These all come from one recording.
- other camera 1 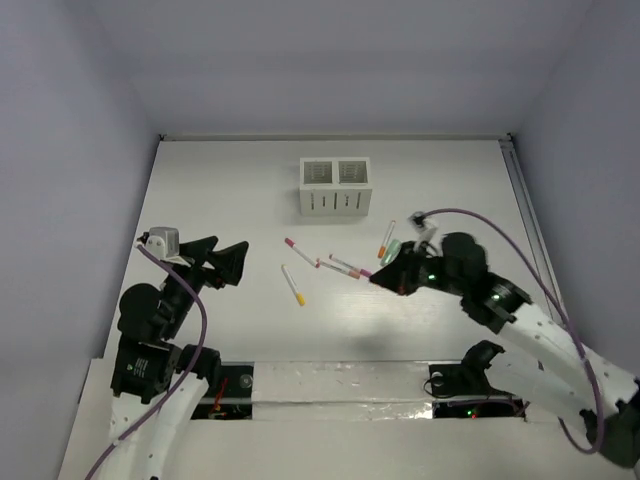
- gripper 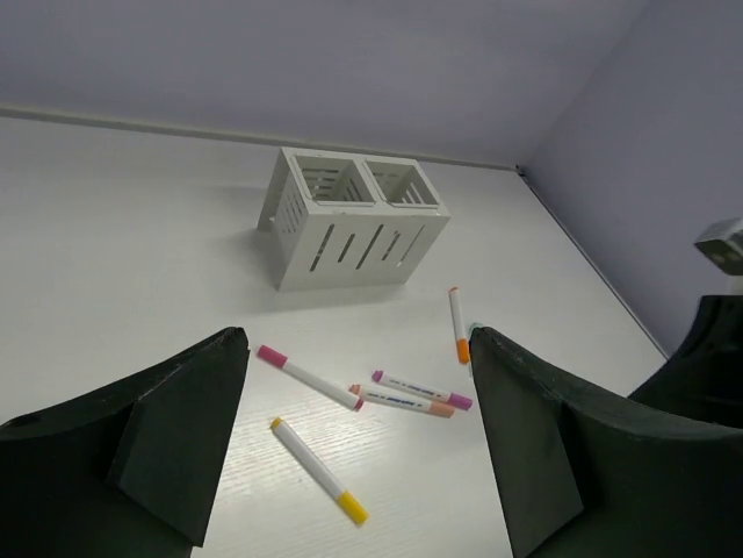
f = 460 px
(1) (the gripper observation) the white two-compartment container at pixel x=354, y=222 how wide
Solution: Around 16.4 centimeters
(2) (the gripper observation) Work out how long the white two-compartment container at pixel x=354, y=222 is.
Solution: Around 24.0 centimeters
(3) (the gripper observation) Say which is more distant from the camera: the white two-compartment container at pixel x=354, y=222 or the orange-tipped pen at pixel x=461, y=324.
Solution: The orange-tipped pen
